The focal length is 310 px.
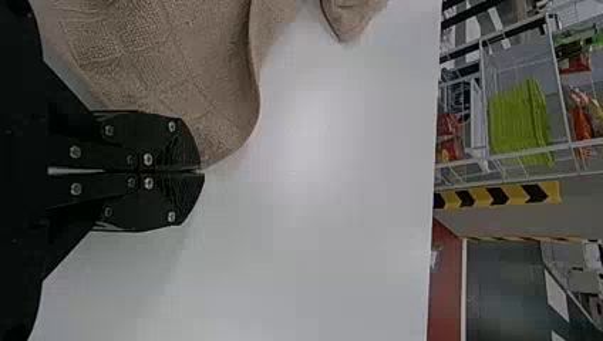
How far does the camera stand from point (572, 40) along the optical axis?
135.4 cm

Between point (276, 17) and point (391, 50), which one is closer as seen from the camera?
point (276, 17)

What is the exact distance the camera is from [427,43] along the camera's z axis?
0.573 m

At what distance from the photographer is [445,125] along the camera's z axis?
154.9 centimetres

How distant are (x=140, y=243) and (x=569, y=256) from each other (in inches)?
280.03

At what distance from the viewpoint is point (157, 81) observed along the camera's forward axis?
19.3cm

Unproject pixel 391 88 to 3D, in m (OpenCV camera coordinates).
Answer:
(0.122, -0.115, 0.440)

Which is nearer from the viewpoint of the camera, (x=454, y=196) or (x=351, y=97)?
(x=351, y=97)

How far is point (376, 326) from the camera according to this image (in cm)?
32.9

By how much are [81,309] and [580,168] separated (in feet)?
5.521

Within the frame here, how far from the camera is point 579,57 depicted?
1375mm

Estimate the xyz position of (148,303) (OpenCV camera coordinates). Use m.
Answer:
(-0.091, 0.078, 0.177)

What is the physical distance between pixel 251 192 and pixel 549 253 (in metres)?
6.878

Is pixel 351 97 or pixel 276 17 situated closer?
pixel 276 17

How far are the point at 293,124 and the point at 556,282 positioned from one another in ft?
25.889

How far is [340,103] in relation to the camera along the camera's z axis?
34.6 cm

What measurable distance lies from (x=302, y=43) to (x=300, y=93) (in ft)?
0.184

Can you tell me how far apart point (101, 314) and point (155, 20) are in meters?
0.169

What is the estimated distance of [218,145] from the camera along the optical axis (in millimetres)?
217

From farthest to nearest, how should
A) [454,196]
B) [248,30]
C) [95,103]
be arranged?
[454,196]
[248,30]
[95,103]

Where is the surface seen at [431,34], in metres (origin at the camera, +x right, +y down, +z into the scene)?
(0.244, -0.262, 0.598)

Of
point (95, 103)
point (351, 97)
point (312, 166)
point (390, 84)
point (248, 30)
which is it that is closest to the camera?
point (95, 103)

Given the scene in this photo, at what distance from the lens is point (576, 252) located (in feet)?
17.369
